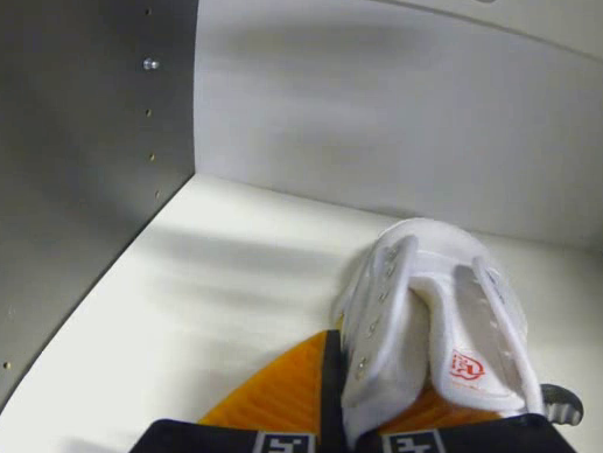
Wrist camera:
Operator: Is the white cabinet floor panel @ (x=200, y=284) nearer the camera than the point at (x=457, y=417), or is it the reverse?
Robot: The point at (x=457, y=417).
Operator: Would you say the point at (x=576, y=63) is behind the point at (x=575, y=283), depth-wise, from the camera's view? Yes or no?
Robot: No.
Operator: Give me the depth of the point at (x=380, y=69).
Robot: 7.7 in.
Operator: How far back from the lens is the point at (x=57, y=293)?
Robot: 6.3 in.
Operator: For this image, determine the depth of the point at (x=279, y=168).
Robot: 10.2 in.
